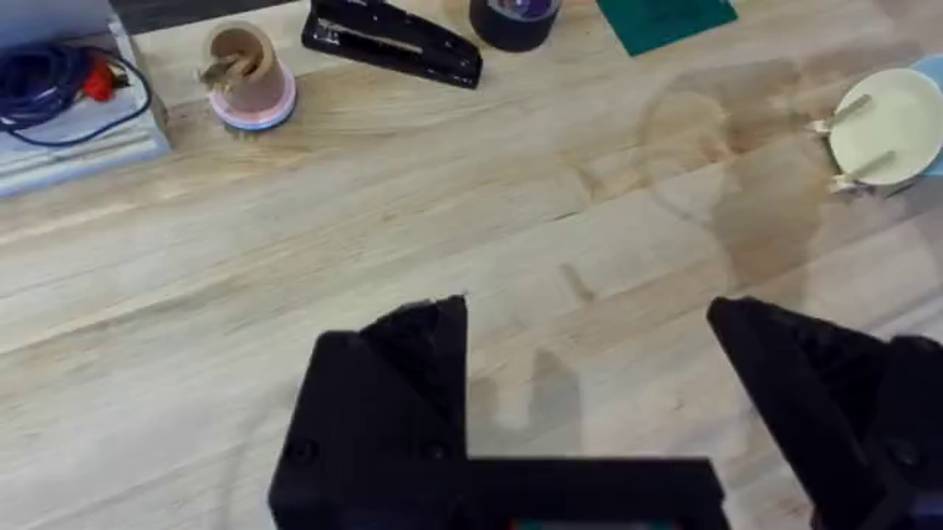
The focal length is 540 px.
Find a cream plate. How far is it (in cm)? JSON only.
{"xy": [892, 131], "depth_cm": 54.8}
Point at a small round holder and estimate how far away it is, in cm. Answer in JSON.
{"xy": [248, 77], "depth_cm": 45.2}
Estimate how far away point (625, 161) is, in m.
0.570
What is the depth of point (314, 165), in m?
0.516
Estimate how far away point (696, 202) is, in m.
0.569
